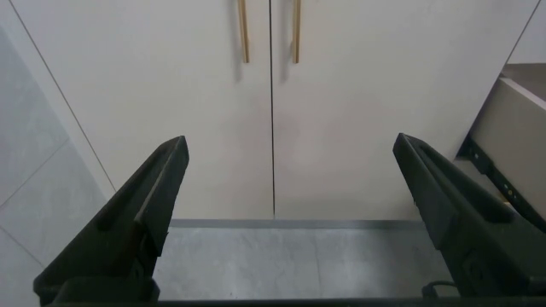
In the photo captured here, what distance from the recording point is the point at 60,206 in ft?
1.835

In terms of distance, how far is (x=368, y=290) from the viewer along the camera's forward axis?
704 millimetres

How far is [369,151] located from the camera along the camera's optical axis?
594 millimetres

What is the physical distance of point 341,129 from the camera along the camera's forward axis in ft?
1.828

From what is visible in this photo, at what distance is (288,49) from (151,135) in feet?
1.070

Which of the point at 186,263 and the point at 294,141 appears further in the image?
the point at 186,263

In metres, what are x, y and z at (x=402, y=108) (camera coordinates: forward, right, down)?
(0.525, 0.255, -0.095)

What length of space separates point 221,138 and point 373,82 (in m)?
0.313

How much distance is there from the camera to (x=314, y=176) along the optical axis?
2.113 ft

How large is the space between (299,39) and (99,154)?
0.488 m

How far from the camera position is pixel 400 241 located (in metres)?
0.806

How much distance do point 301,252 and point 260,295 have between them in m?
0.164

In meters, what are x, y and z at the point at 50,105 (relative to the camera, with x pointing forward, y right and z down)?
(0.526, -0.424, -0.102)

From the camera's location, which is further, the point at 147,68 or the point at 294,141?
the point at 294,141

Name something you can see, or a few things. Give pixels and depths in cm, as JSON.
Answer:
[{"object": "grey floor", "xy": [281, 261], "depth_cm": 76.6}]

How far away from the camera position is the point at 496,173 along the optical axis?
0.510 meters

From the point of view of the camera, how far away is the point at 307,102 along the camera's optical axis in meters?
0.519
